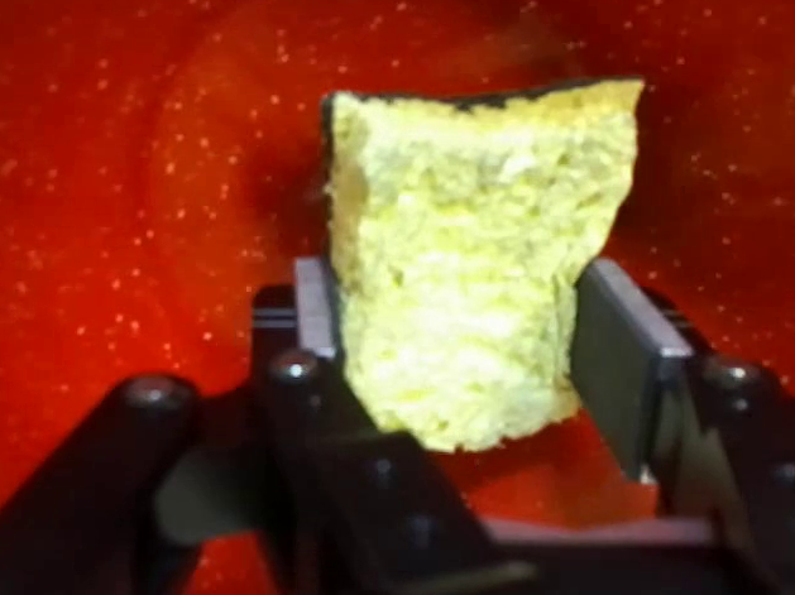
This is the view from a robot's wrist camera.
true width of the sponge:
4.2 cm
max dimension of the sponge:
6.0 cm
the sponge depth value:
14.5 cm
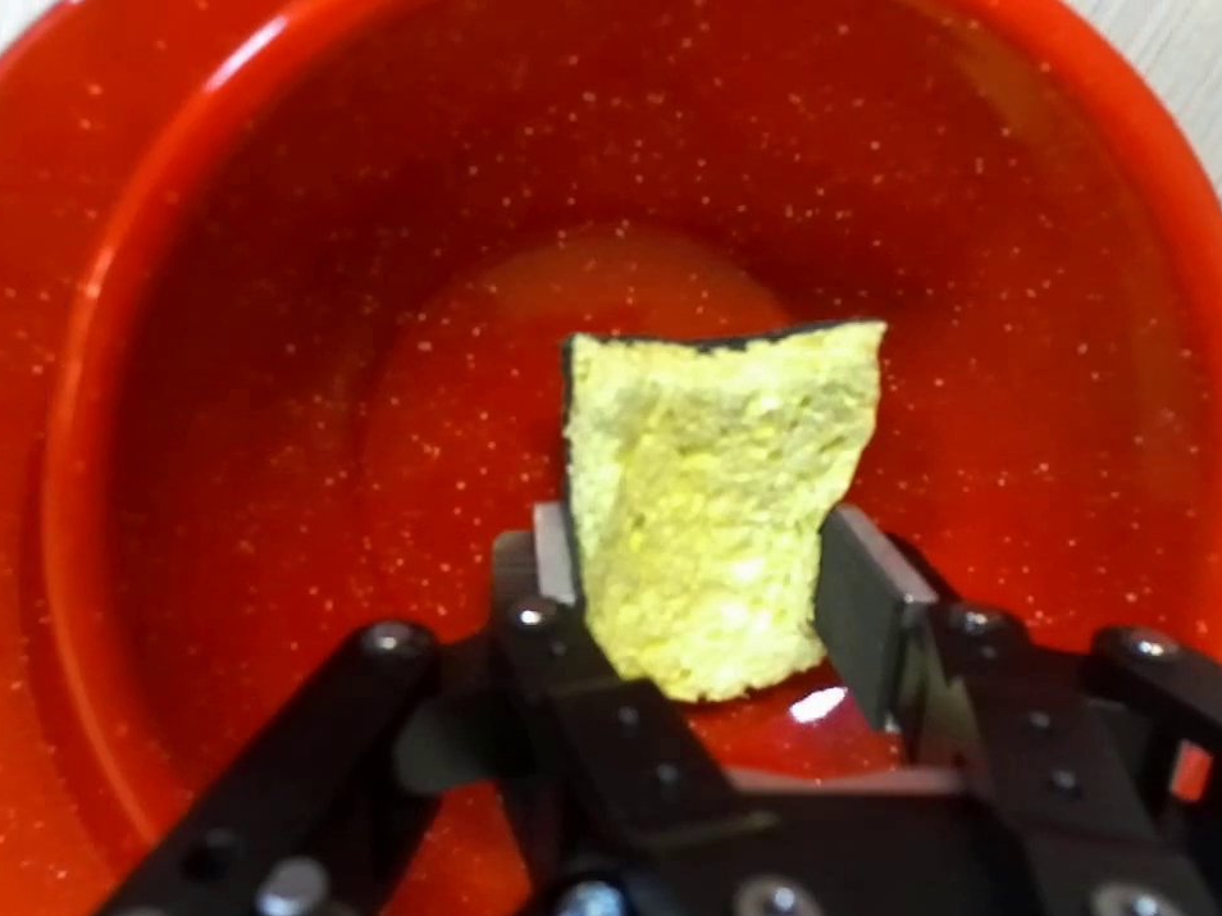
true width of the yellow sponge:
4.5 cm
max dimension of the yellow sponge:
6.4 cm
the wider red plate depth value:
15.8 cm
